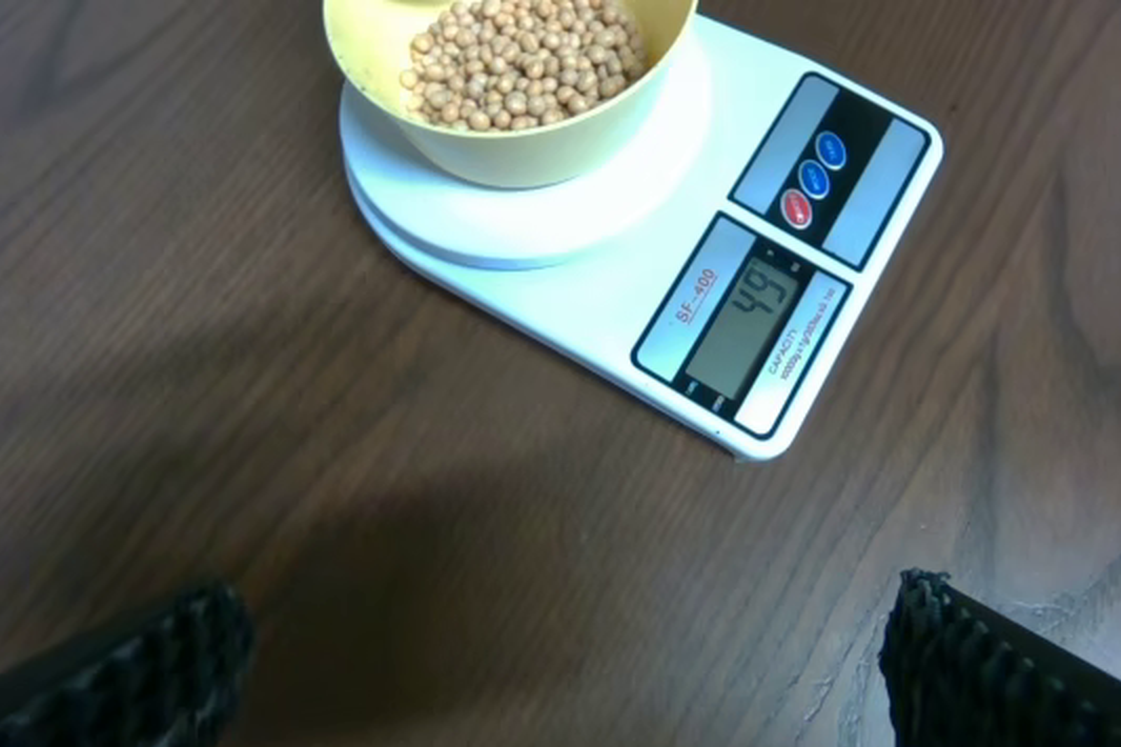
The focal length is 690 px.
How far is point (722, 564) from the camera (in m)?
0.231
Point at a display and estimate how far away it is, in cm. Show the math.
Pixel: (762, 295)
Edges: (718, 313), (767, 342)
Span in the image = √((767 − 718)² + (342 − 313)²) = 57 px
Physical span ≈ 2.0 cm
Distance from the camera = focal length × physical span ÷ span in the image = 690 × 2.0 ÷ 57 = 24.2 cm
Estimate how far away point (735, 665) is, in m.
0.221
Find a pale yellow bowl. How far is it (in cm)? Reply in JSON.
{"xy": [541, 156], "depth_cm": 21.4}
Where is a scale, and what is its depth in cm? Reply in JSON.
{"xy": [686, 266], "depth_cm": 24.7}
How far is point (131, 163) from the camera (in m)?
0.309
